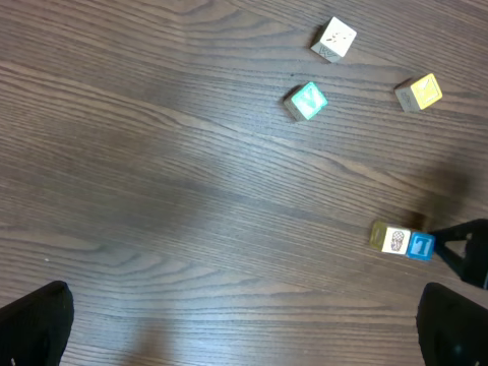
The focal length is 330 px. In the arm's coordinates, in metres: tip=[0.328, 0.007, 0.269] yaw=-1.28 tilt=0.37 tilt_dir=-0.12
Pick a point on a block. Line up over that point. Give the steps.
Block: at (334, 39)
Spot straight below the gripper: (200, 184)
Gap right in the image: about 0.137 m
Gap up in the image: about 0.153 m
Image right, in the arm's axes = (cos(yaw), sin(yaw)) = (cos(-1.28), sin(-1.28)) = (0.287, -0.958)
Image up, in the arm's axes = (-sin(yaw), cos(yaw)) = (0.958, 0.287)
Move = gap right * image right + gap up * image up = 0.137 * (0.287, -0.958) + 0.153 * (0.958, 0.287) = (0.186, -0.087) m
New position = tip + move = (0.328, 0.007) + (0.186, -0.087) = (0.514, -0.080) m
Length of the move = sqrt(0.186^2 + (-0.087)^2) = 0.205 m
Lined up already (within 0.02 m)? 0.205 >= 0.02, so no
